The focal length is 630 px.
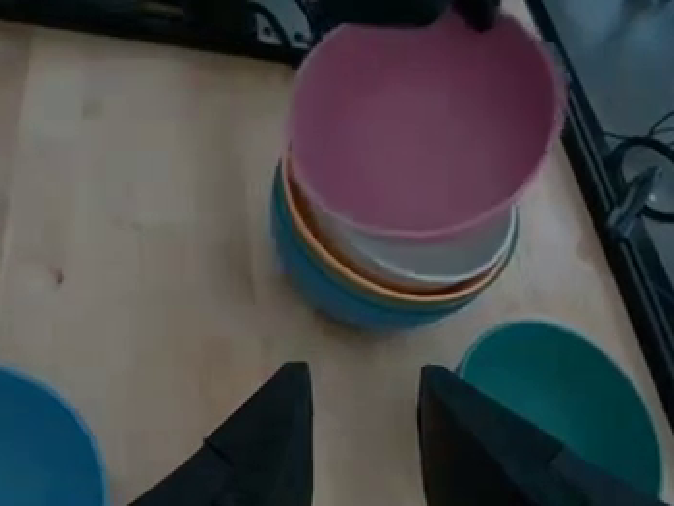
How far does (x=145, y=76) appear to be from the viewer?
21.18 inches

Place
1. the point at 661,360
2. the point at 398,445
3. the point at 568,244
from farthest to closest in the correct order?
the point at 568,244 > the point at 661,360 > the point at 398,445

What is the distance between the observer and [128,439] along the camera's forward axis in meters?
0.376

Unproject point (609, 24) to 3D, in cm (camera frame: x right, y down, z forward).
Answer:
(103.0, -86.8, 250.3)

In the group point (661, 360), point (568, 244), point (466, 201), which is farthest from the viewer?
point (568, 244)

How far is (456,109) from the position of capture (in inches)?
15.48

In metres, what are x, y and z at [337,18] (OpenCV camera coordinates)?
(-0.001, -0.108, 0.297)

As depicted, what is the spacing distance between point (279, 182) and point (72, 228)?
0.155m

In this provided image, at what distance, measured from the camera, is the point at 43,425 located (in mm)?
314

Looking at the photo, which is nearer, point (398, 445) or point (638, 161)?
point (398, 445)

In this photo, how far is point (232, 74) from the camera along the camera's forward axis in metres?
0.574

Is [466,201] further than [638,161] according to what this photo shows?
No

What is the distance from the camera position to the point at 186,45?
57.0 cm

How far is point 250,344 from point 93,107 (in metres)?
0.235

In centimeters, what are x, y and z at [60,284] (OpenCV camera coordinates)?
(-18.7, 2.1, 41.3)

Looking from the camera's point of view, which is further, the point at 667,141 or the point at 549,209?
the point at 667,141

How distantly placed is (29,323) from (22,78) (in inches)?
8.52

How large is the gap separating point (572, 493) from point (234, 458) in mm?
35

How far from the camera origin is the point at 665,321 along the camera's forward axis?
0.569 metres

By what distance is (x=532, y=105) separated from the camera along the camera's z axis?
36.4 cm

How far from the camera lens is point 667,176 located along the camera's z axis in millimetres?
2028

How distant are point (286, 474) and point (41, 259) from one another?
400 mm

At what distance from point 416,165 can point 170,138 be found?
21.8 centimetres
